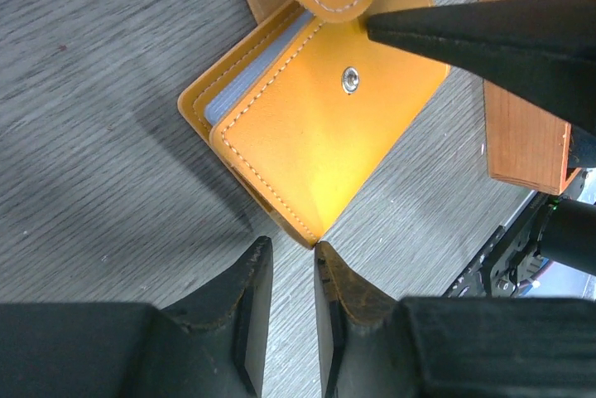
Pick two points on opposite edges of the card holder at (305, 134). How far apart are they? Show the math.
True size: about 6.8 cm
Edge pixels: (240, 180), (363, 21)
Apparent size = sqrt((363 - 240)^2 + (180 - 21)^2) = 201 px
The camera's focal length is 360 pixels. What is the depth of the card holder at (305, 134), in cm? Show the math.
Depth = focal length * true size / apparent size = 360 * 6.8 / 201 = 12.2 cm
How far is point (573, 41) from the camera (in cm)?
7.6
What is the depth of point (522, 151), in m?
0.237
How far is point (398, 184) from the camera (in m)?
0.205
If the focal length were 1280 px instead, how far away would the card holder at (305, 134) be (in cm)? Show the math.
Depth = focal length * true size / apparent size = 1280 * 6.8 / 201 = 43.3 cm
